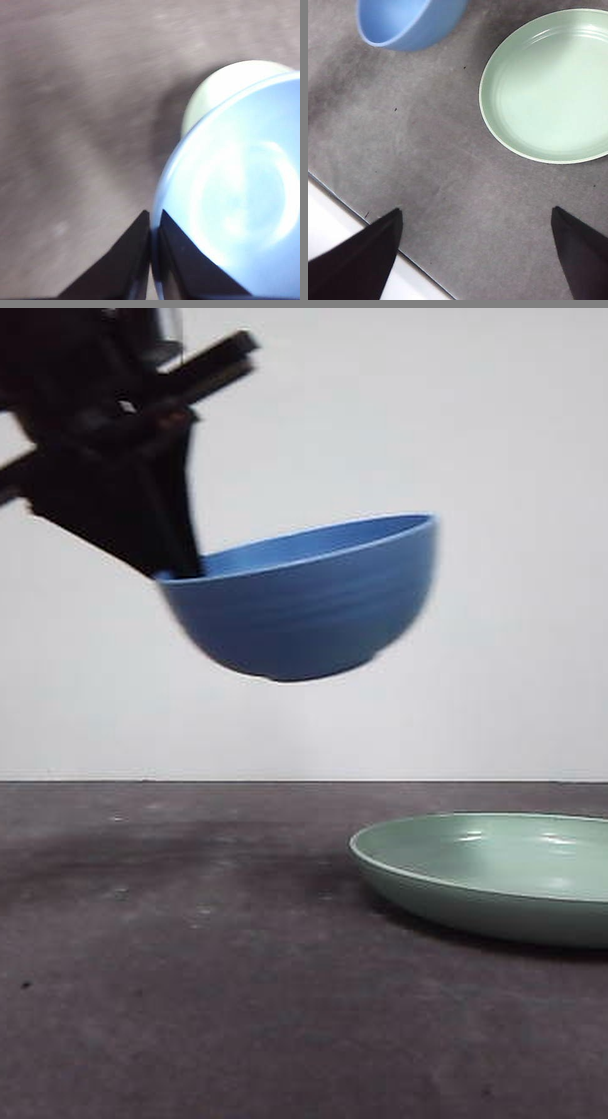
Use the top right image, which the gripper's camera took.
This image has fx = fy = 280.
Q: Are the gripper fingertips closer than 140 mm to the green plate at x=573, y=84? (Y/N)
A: N
